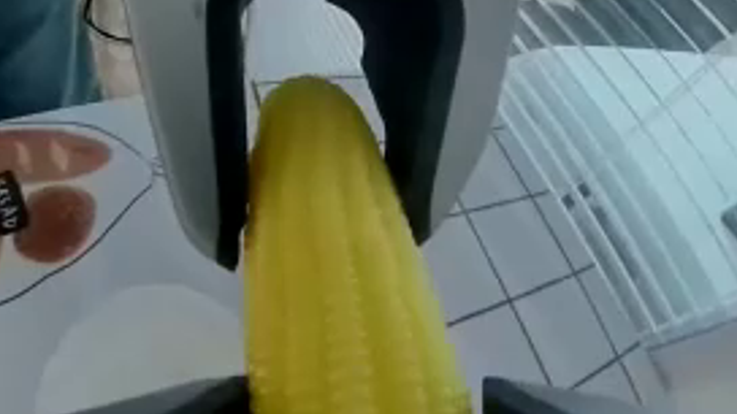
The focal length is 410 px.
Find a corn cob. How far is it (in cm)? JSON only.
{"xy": [348, 339], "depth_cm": 8.6}
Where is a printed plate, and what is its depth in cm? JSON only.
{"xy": [1, 212], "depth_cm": 19.0}
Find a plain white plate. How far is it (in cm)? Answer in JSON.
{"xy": [128, 345], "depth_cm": 17.8}
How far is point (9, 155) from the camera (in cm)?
20.7
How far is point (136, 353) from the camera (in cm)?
17.8
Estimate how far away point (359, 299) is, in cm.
9.3
